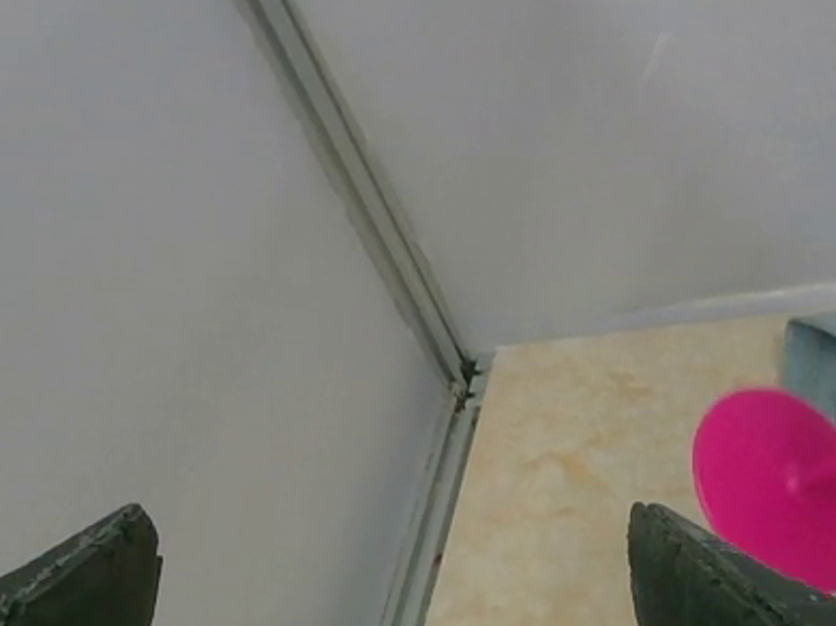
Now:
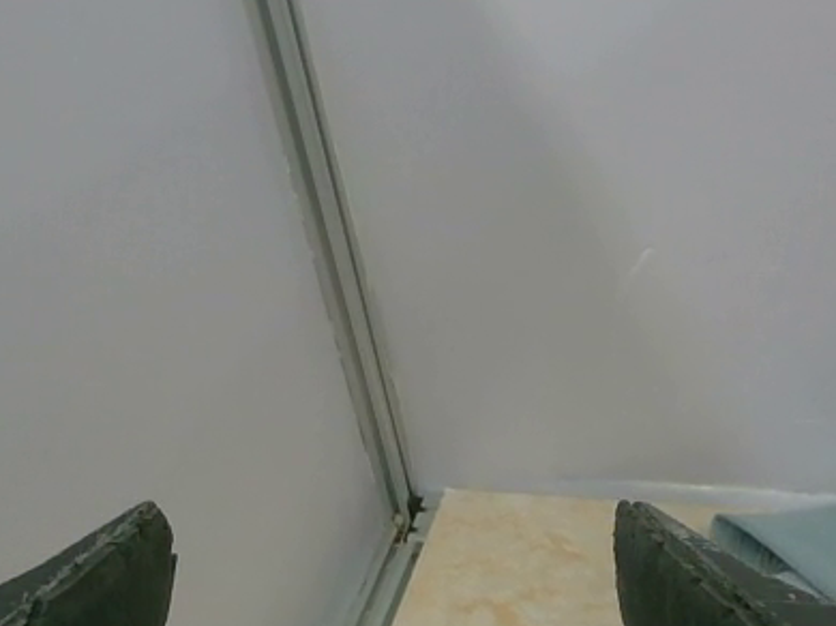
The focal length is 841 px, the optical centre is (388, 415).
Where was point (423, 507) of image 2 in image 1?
[477, 370]
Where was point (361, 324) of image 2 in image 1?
[370, 191]
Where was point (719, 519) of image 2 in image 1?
[793, 324]
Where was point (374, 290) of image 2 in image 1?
[376, 151]
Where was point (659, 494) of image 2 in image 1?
[726, 310]
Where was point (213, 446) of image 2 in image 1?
[226, 348]
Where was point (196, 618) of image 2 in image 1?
[245, 523]
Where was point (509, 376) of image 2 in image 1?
[538, 214]
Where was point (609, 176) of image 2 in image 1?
out of view
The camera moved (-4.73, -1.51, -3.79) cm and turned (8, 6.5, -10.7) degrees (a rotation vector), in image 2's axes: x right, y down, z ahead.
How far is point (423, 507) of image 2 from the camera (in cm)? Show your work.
Same point in image 1: (477, 370)
Lens distortion: small
With the camera's turn undone = (477, 370) rotated by (-8, -6.5, 10.7) degrees = (378, 495)
Shift in x = 378 - 423 = -45 px
Pixels from centre = 378 - 388 = -10 px
Depth = (focal length × move right - pixels from centre × move ahead) / shift = (841 × (-4.73) - (-10) × (-3.79)) / (-45) = (-3977.93 - 37.9) / (-45) = -4015.83 / (-45) = 89.2 cm
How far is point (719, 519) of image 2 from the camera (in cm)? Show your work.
Same point in image 1: (793, 324)
Lens distortion: small
With the camera's turn undone = (793, 324) rotated by (-8, -6.5, 10.7) degrees = (680, 507)
Shift in x = 680 - 719 = -39 px
Pixels from centre = 680 - 388 = 292 px
Depth = (focal length × move right - pixels from centre × move ahead) / shift = (841 × (-4.73) - 292 × (-3.79)) / (-39) = (-3977.93 - (-1106.68)) / (-39) = -2871.25 / (-39) = 73.6 cm
